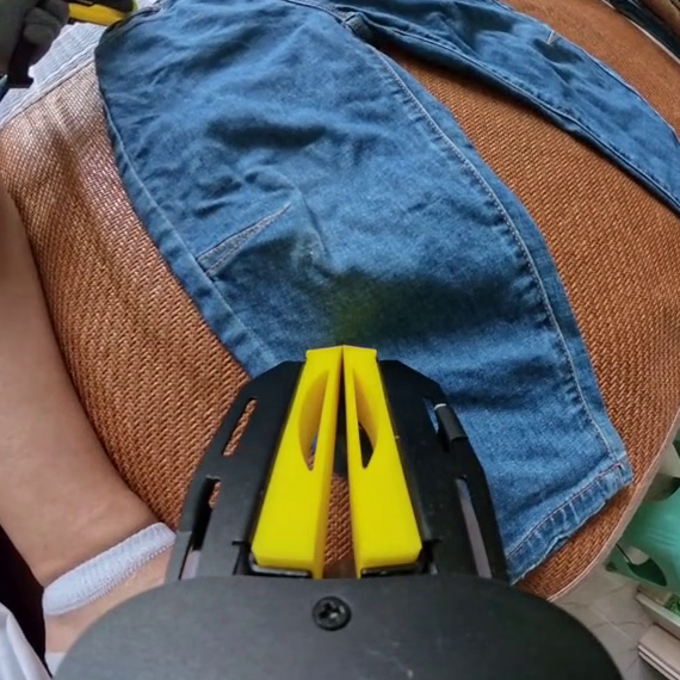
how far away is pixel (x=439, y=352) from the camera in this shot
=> I'd estimate 7.0 inches.
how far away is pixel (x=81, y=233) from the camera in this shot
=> I'd estimate 8.0 inches.
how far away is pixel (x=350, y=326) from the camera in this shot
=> I'd estimate 7.1 inches.
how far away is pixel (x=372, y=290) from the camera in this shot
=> I'd estimate 7.2 inches.
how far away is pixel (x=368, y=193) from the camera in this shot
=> I'd estimate 7.8 inches.
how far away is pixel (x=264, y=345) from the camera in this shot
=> I'd estimate 7.1 inches.
